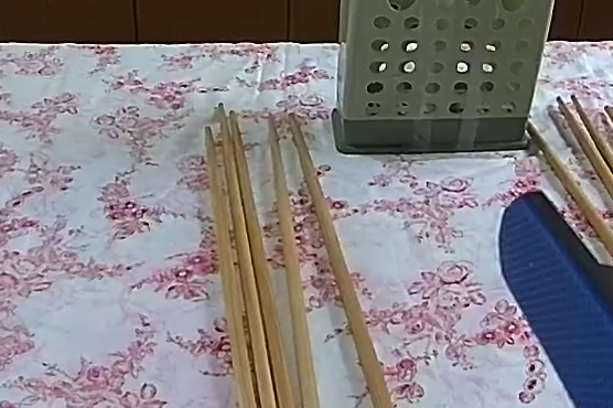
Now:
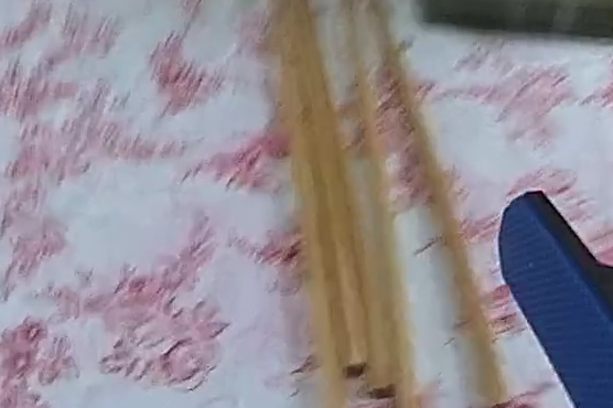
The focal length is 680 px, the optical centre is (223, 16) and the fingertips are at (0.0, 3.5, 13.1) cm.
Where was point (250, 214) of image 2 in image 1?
[186, 317]
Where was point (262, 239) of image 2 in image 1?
[196, 336]
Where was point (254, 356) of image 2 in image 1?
out of view
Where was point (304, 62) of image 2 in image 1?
[234, 190]
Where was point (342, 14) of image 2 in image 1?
[269, 148]
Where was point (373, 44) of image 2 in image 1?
[294, 172]
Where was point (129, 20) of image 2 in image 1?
[83, 163]
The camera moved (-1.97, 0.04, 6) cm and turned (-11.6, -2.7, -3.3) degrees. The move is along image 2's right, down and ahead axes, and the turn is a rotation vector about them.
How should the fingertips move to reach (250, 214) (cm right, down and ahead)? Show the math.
In image 1: (186, 317)
Lens distortion: too large to triangulate
Estimated depth ≈ 25.3 cm
Right of the camera ≈ 1.1 cm
Down from the camera ≈ 7.6 cm
Offset = (right, down, depth) - fingertips = (1.1, 7.6, 25.3) - (0.0, 3.5, 13.1) = (1.1, 4.1, 12.2) cm
Would closing now pinch that exact spot? no
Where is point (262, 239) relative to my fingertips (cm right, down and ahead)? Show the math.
In image 1: (196, 336)
Lens distortion: too large to triangulate
Estimated depth ≈ 24.2 cm
Right of the camera ≈ 1.5 cm
Down from the camera ≈ 8.3 cm
Offset = (right, down, depth) - fingertips = (1.5, 8.3, 24.2) - (0.0, 3.5, 13.1) = (1.5, 4.8, 11.1) cm
Would closing now pinch that exact spot? no
